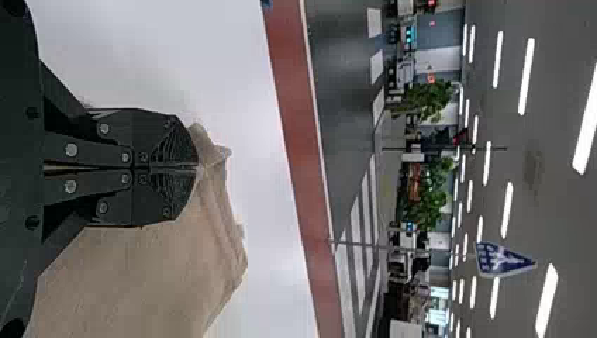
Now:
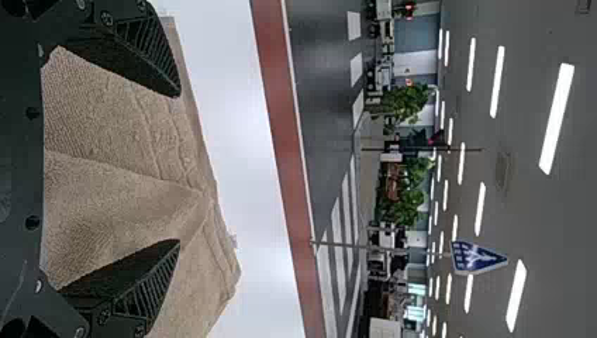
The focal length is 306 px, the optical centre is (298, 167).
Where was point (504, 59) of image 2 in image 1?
[534, 53]
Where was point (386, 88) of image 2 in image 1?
[408, 85]
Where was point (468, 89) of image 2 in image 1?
[494, 85]
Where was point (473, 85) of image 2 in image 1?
[500, 81]
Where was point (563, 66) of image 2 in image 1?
out of view
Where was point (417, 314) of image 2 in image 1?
[439, 318]
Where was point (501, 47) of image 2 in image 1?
[531, 39]
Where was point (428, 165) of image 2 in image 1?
[452, 165]
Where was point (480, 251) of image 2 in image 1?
[507, 253]
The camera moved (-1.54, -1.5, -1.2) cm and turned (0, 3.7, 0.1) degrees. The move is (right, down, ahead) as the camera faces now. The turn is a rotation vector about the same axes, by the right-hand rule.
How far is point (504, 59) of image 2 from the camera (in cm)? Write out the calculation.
Match in image 1: (534, 53)
Lens distortion: small
Corrected for the turn = (534, 53) rotated by (0, -3.7, -0.1) degrees = (504, 58)
Parallax in y = 58 - 59 = -1 px, too small to triangulate
Depth by eye: about 522.6 cm
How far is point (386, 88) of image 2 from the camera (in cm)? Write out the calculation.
Match in image 1: (408, 85)
Lens distortion: small
Corrected for the turn = (408, 85) rotated by (0, -3.7, -0.1) degrees = (386, 87)
Parallax in y = 87 - 88 = -1 px, too small to triangulate
Depth by eye: about 927.8 cm
